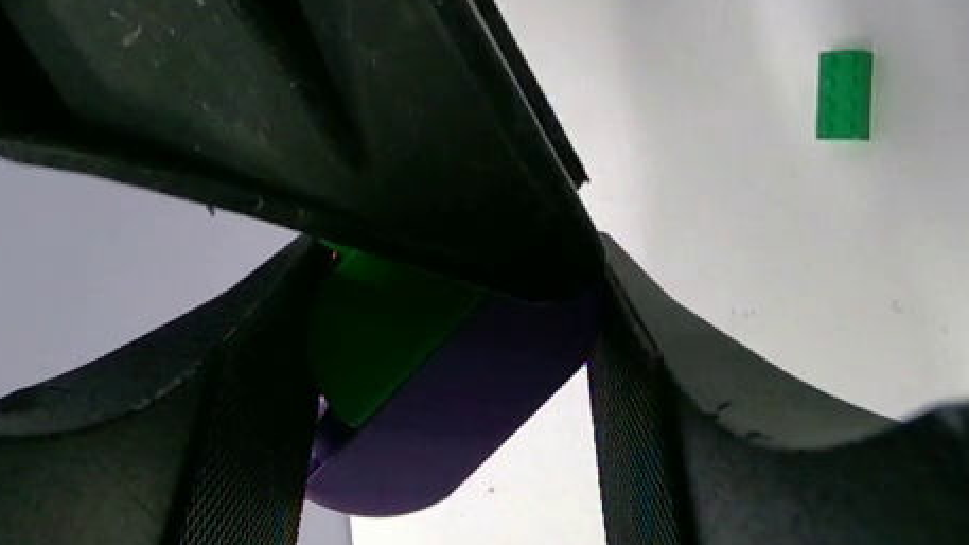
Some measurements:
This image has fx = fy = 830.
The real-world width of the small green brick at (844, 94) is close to 1.8 centimeters.
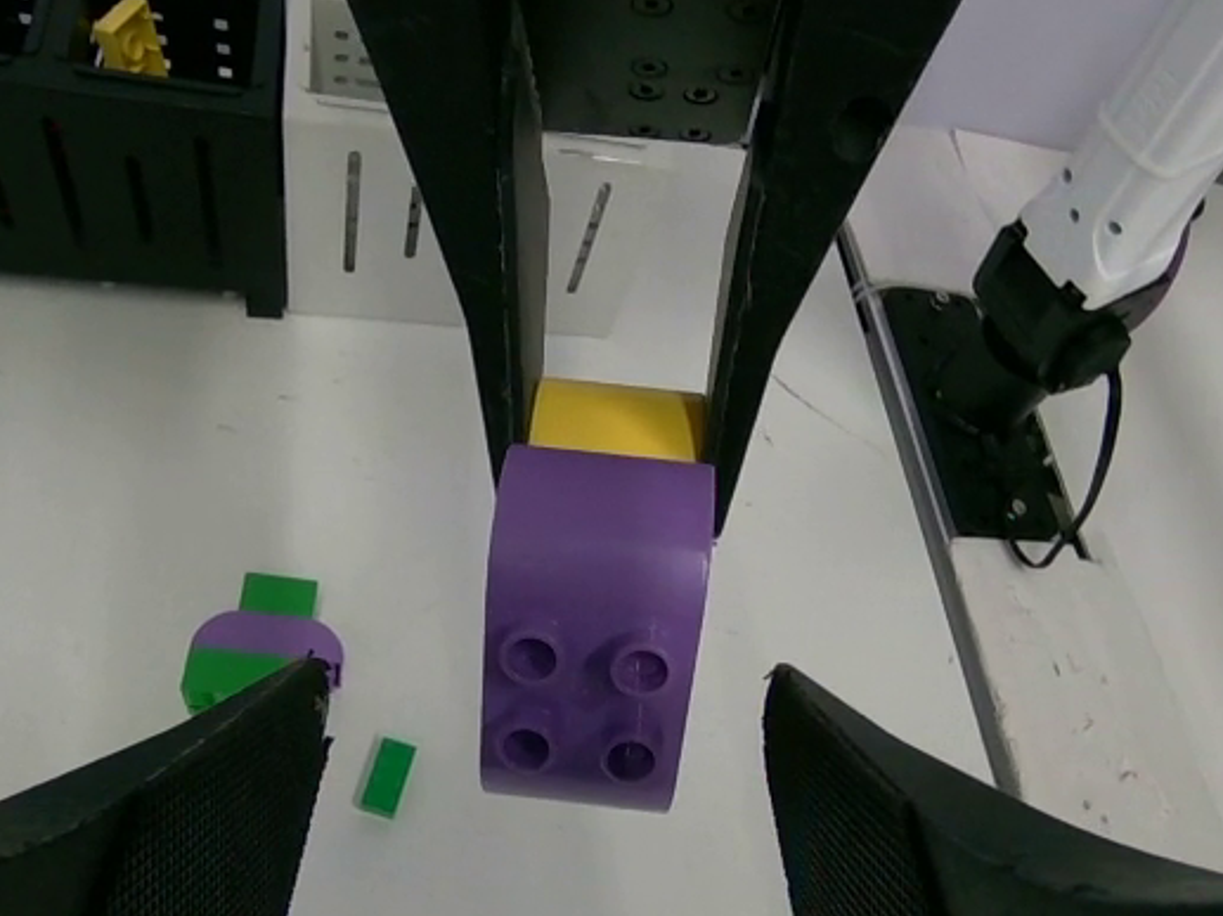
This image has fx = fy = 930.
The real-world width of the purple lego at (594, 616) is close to 3.0 centimeters.
